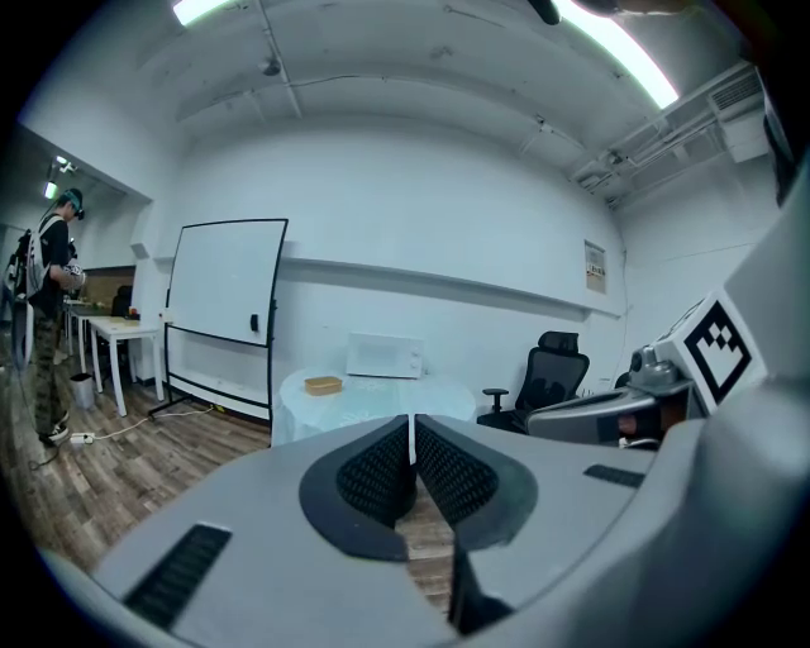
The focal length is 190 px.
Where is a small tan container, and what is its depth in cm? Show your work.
Location: (324, 385)
Endpoints: (305, 386), (341, 386)
Apparent size = 341 − 305 = 36 px
Real size ≈ 15.8 cm
Depth = focal length × real size ÷ apparent size = 190 × 15.8 ÷ 36 = 83.4 cm
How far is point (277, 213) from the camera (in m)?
1.24
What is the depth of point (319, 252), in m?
1.28
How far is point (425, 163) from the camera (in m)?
1.35
